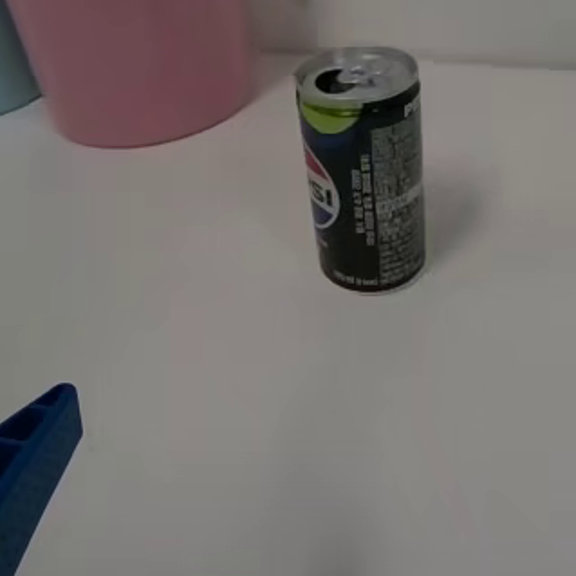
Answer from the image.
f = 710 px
The width across the can @ 360,125 works out to 50 mm.
In real life, the can @ 360,125 is about 110 mm long.
